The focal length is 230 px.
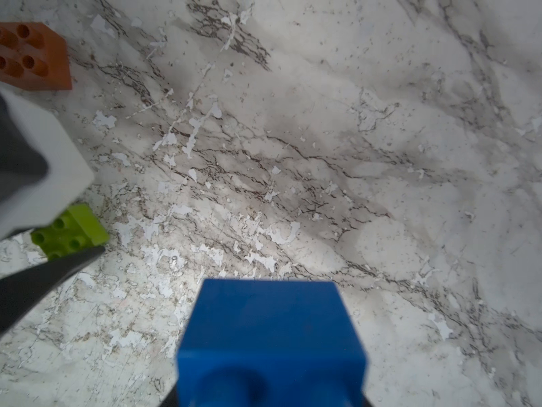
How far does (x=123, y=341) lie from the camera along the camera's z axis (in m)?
0.184

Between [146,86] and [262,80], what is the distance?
8.6 centimetres

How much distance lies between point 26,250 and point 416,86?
12.92 inches

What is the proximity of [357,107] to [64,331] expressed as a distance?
0.291m

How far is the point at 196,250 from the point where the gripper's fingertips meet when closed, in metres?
0.105

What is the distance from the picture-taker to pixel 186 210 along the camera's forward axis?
0.177m

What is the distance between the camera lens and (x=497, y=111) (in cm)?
20.3

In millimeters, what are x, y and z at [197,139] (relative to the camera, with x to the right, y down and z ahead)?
(-56, -45, 171)

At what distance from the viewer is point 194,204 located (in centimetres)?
17.7

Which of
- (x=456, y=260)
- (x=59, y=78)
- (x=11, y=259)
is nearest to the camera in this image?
(x=59, y=78)

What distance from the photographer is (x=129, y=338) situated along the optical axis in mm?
185

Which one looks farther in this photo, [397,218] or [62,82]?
[397,218]

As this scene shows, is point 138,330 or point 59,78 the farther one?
point 138,330

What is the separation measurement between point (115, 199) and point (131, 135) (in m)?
0.048

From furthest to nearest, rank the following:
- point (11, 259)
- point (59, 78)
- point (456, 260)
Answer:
1. point (456, 260)
2. point (11, 259)
3. point (59, 78)

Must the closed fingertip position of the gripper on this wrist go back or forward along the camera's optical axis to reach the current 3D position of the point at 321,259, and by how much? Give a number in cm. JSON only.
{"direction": "forward", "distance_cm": 10.4}

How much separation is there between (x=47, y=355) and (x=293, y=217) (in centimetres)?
22.8

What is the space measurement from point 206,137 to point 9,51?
0.413 feet

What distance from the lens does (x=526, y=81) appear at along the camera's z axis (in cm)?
20.3

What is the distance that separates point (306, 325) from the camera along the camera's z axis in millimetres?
62

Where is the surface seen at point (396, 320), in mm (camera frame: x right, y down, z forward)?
(115, 100, 218)

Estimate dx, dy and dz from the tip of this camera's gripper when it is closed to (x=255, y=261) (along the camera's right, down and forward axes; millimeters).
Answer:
(-8, -5, 96)

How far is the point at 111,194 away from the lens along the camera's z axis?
167 millimetres

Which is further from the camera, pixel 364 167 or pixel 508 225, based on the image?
pixel 508 225

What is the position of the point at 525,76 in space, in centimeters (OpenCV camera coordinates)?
(21.2, -9.9, 20.2)

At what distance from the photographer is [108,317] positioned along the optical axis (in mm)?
180

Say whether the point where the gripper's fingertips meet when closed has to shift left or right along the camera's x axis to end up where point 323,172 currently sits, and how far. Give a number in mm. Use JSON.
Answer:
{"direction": "right", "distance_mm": 47}
